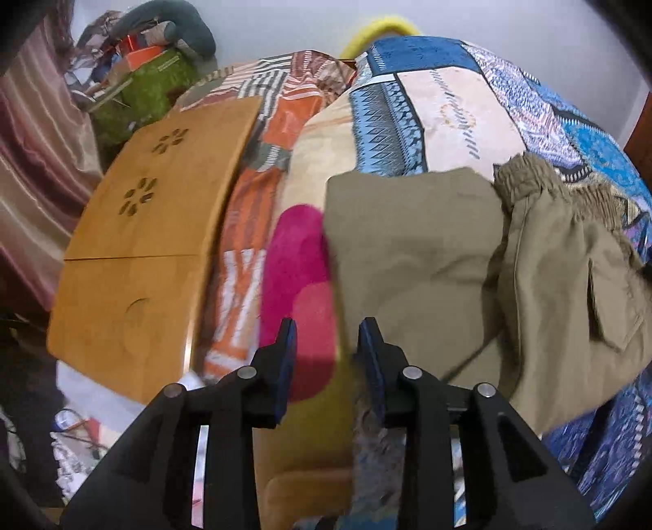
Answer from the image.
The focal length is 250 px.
Query: Tell me how far into the scene the pants near (412,261) sits, measured from the camera. Measure in cm. Leave out the unit.
Result: 14.1
Query: which is deeper the spot at (238,347) or the spot at (267,400)
Result: spot at (238,347)
Query: How far into the scene is the green bag near (159,86), counting from the camera? Measure in cm. Leave out the unit.
Result: 70.0
Query: Which is the more faraway one, the wooden board near (155,237) or the spot at (305,342)?
Result: wooden board near (155,237)
Query: Does the blanket near (448,106) lie farther from the camera than the spot at (487,308)?
Result: yes
Query: Give the depth of the spot at (477,311) relative to the camera. Measure in cm. Leave out the unit.
Result: 12.8
